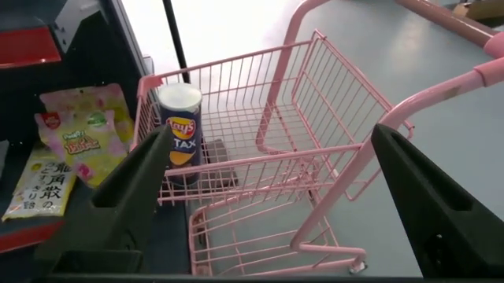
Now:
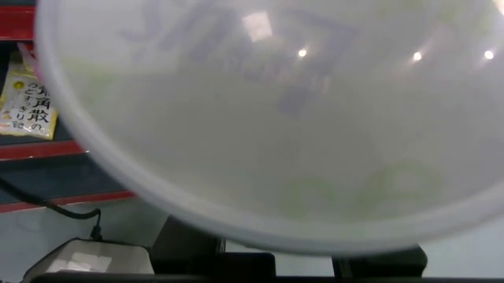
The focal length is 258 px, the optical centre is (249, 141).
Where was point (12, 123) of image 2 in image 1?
[23, 204]
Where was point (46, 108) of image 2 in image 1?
[60, 183]
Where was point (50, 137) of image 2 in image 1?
[61, 213]
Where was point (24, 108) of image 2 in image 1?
[37, 187]
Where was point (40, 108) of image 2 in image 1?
[54, 184]
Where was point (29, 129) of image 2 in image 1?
[40, 208]
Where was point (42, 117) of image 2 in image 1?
[55, 193]
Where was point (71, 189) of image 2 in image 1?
out of view
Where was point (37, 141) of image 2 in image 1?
[47, 221]
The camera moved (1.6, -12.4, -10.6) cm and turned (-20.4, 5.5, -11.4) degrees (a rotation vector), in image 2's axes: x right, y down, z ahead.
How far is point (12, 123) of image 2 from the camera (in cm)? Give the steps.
In image 1: (23, 204)
Lens distortion: small
Corrected for the turn = (23, 204) rotated by (20.4, -5.5, 11.4) degrees = (-27, 59)
Shift in y = 59 − 123 = -64 px
Pixels from centre = 59 − 141 = -82 px
Depth = (focal length × move down − pixels from centre × move ahead) / shift = (258 × (-12.4) − (-82) × (-10.6)) / (-64) = (-3199.2 − 869.2) / (-64) = -4068.4 / (-64) = 63.6 cm
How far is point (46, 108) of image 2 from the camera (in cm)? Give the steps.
In image 1: (60, 183)
Lens distortion: small
Corrected for the turn = (60, 183) rotated by (20.4, -5.5, 11.4) degrees = (16, 44)
Shift in y = 44 − 108 = -64 px
Pixels from centre = 44 − 141 = -97 px
Depth = (focal length × move down − pixels from centre × move ahead) / shift = (258 × (-12.4) − (-97) × (-10.6)) / (-64) = (-3199.2 − 1028.2) / (-64) = -4227.4 / (-64) = 66.1 cm
